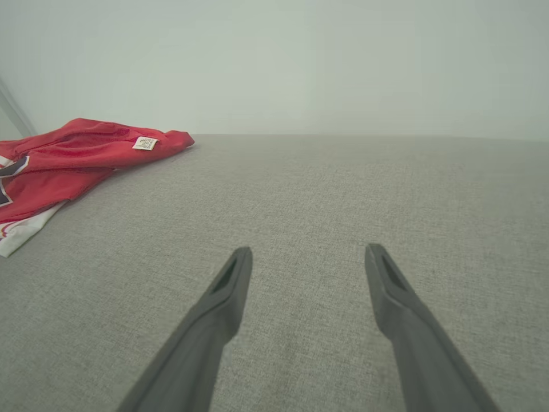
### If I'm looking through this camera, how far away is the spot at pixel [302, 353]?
Around 151 mm

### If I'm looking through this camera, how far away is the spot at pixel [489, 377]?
Around 117 mm

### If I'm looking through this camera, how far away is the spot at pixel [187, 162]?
Around 410 mm

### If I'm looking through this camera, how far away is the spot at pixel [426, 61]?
Around 452 mm

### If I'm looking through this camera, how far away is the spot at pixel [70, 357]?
Around 193 mm

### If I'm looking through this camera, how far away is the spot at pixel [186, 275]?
Around 221 mm

